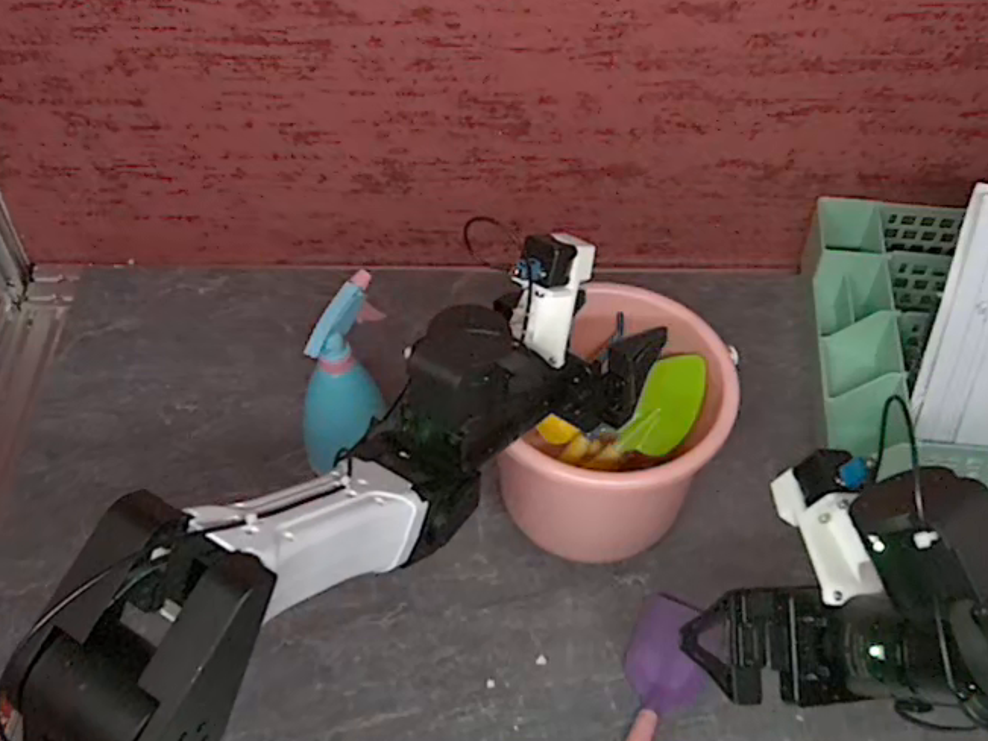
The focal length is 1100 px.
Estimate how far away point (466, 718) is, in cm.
91.2
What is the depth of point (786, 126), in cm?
112.3
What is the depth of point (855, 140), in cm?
113.6
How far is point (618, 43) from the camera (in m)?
1.037
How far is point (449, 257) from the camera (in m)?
1.264
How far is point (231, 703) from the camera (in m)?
0.549
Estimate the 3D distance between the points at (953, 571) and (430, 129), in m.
0.737
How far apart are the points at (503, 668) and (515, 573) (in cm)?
9.4
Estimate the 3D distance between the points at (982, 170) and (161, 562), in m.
0.962
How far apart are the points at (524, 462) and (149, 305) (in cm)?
54.7
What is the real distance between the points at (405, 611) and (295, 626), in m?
0.097
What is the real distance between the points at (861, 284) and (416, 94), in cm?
50.7
